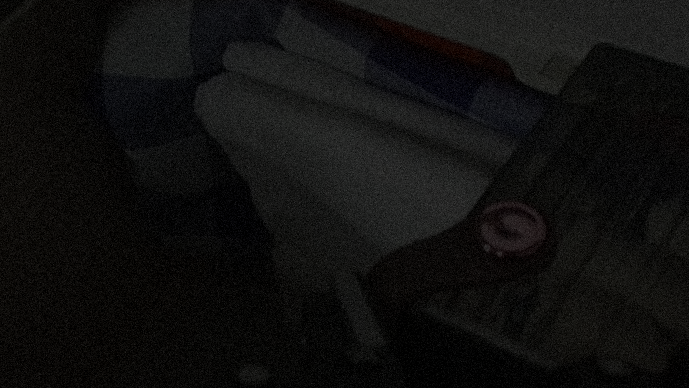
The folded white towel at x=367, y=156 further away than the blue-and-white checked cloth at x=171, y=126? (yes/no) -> No
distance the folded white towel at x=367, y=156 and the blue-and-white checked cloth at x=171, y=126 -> 4.8 inches
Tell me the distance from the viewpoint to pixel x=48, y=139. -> 14.7 inches
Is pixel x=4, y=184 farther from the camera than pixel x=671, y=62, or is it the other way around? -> Pixel x=4, y=184
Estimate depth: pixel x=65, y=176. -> 15.4 inches
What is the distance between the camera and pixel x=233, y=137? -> 12.6 inches
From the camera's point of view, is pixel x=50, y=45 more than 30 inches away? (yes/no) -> No
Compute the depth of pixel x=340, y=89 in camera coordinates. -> 11.2 inches
